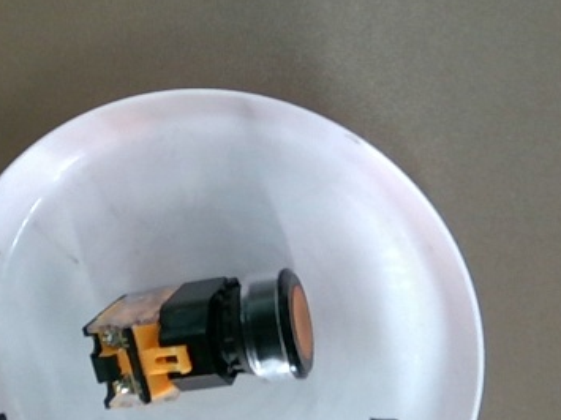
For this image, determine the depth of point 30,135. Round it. approximately 21 centimetres
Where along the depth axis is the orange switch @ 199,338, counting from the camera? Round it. approximately 18 centimetres
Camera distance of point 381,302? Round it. approximately 22 centimetres
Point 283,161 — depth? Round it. approximately 21 centimetres
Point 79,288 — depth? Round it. approximately 22 centimetres
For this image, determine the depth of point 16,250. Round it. approximately 21 centimetres
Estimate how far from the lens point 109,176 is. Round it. approximately 21 centimetres
